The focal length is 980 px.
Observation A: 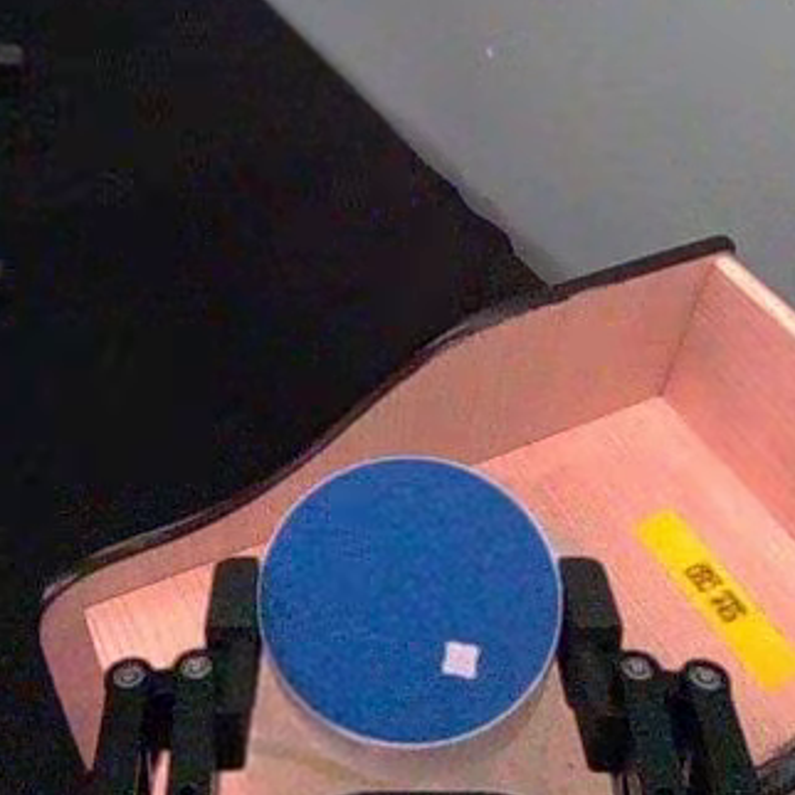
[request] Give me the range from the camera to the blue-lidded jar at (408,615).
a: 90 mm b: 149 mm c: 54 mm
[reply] b
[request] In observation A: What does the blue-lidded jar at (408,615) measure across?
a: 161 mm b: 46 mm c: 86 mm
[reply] b
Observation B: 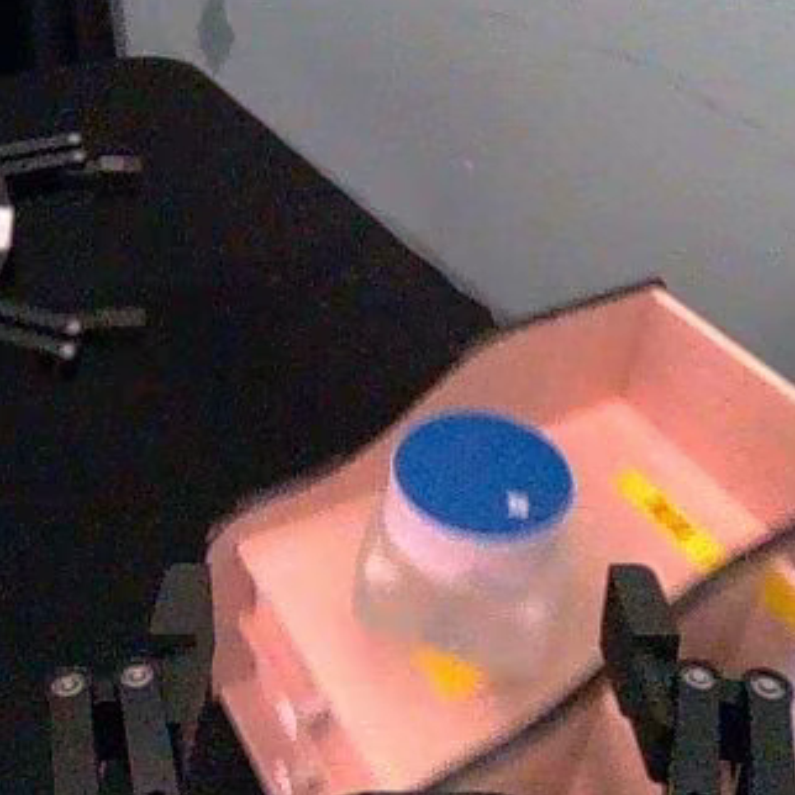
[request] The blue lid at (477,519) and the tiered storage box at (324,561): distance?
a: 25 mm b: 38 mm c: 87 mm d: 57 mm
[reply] c
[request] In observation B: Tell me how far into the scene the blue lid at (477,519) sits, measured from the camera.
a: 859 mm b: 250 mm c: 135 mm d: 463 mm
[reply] b
